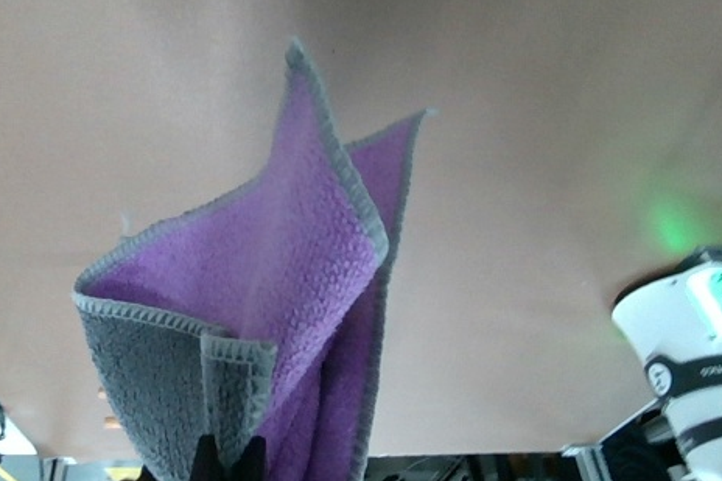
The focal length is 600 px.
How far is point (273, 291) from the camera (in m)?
0.163
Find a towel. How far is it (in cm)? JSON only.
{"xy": [232, 319], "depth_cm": 16.7}
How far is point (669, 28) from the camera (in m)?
0.480
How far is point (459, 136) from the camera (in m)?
0.570
